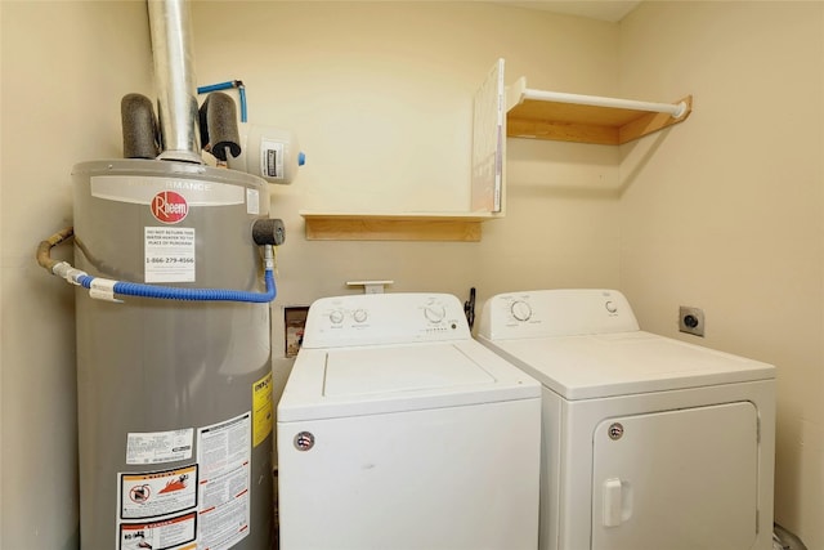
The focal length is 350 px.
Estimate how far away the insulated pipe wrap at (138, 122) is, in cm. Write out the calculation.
Endpoints: (137, 93), (142, 159)
True span ≈ 16.2 cm
Span in pixels = √((142 - 137)² + (159 - 93)²) = 66 px
Depth = focal length · true span / span in pixels = 350 · 16.2 / 66 = 85.9 cm
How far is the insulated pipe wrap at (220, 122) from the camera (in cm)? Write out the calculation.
Endpoints: (216, 91), (223, 161)
True span ≈ 18.4 cm
Span in pixels = √((223 - 216)² + (161 - 91)²) = 70 px
Depth = focal length · true span / span in pixels = 350 · 18.4 / 70 = 92.0 cm
